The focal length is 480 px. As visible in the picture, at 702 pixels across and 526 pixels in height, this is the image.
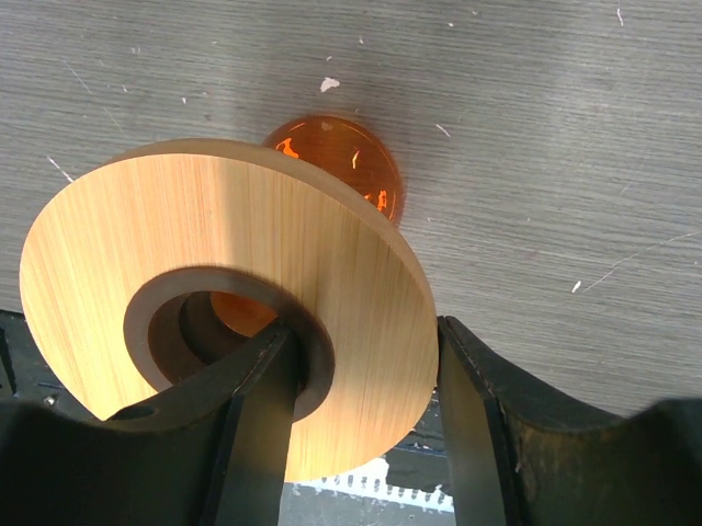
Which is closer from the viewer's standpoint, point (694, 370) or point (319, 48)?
point (319, 48)

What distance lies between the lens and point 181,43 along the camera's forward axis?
25.5cm

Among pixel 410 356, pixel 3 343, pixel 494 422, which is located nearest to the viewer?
pixel 494 422

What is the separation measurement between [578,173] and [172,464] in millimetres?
251

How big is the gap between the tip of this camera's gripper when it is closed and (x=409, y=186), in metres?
0.140

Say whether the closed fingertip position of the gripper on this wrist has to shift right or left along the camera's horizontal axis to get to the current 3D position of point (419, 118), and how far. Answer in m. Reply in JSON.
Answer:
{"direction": "right", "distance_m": 0.032}

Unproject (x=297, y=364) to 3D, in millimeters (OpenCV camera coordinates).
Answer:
(-15, 29, 137)

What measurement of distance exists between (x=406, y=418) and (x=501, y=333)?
18.2 centimetres

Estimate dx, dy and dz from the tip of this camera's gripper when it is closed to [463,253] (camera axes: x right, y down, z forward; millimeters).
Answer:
(63, -26, 133)

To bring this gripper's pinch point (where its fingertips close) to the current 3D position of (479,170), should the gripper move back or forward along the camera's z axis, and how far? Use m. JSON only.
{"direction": "forward", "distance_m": 0.109}

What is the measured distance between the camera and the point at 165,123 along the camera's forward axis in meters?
0.277

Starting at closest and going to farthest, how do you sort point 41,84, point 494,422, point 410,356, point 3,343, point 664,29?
point 494,422
point 410,356
point 664,29
point 41,84
point 3,343

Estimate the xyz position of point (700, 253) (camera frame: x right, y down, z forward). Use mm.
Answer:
(198, -5, 256)

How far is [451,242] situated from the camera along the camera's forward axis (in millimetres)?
280

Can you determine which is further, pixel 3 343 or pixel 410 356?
pixel 3 343

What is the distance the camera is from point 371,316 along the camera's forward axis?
0.124 metres

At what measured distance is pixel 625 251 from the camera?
26.4cm

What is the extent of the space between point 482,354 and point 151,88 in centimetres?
24.5

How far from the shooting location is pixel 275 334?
124 mm

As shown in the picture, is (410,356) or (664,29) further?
(664,29)

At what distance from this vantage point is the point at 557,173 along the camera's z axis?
0.823ft

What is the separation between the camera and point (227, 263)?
120 mm

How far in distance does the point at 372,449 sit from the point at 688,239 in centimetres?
22.2

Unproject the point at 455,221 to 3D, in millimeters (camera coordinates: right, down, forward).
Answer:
(61, -24, 274)

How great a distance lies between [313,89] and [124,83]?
10.8cm

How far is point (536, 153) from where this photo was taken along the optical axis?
9.77 inches

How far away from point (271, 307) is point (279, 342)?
0.038 ft
